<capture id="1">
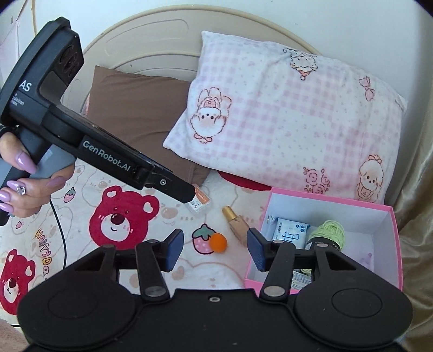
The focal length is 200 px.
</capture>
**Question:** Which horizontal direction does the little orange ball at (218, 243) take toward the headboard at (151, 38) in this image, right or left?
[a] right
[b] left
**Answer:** [b]

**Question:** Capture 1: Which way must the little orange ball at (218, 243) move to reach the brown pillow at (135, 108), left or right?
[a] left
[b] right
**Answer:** [a]

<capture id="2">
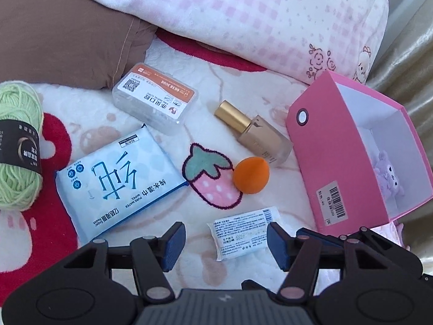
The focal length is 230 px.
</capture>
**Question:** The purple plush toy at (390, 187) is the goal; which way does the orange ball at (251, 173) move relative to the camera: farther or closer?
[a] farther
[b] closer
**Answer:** [a]

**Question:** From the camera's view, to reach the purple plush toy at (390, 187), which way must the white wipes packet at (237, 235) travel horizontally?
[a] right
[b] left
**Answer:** [a]

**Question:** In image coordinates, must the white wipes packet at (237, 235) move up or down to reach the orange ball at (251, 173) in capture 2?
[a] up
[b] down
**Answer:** [a]

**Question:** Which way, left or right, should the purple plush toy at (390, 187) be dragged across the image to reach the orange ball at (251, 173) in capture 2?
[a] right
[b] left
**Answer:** [b]

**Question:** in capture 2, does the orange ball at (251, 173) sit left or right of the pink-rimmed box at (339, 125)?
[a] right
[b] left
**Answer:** [b]

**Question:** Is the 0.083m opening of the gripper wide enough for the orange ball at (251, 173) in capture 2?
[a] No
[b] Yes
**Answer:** [b]

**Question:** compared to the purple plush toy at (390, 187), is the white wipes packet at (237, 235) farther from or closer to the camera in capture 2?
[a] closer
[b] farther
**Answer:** [a]

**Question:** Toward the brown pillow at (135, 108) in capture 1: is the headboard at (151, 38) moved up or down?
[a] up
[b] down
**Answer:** [b]

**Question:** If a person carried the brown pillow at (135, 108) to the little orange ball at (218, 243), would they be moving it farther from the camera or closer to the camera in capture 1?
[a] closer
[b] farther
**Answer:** [a]

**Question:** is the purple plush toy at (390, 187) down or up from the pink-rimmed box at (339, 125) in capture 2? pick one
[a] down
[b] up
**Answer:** [a]

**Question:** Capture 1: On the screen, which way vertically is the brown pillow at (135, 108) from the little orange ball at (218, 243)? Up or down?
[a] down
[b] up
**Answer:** [b]

